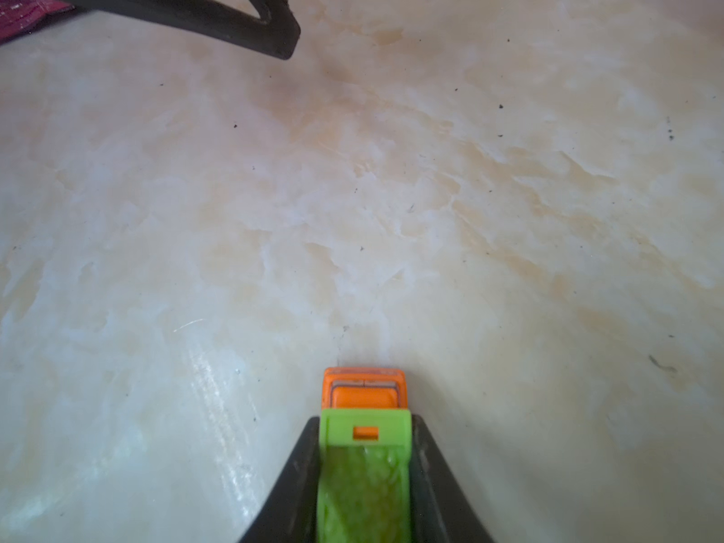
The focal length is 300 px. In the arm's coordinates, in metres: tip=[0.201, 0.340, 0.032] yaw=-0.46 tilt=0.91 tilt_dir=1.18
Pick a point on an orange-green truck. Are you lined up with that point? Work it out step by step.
Orange-green truck: pixel (364, 390)
Where the gripper would land, going straight down: (362, 435)
Offset right in the picture ~ 0.001 m
Offset up in the picture ~ 0.012 m
Picture right, in the arm's axes = (cos(yaw), sin(yaw)) = (cos(-0.46), sin(-0.46)) = (0.896, -0.444)
Picture up, in the arm's axes = (-sin(yaw), cos(yaw)) = (0.444, 0.896)
Move = offset right * picture right + offset up * picture up = 0.001 * (0.896, -0.444) + 0.012 * (0.444, 0.896) = (0.006, 0.010) m
New position = tip + move = (0.201, 0.340) + (0.006, 0.010) = (0.207, 0.350) m
Length of the move = sqrt(0.006**2 + 0.010**2) = 0.012 m
Lined up (within 0.02 m)? 0.012 < 0.02, so yes
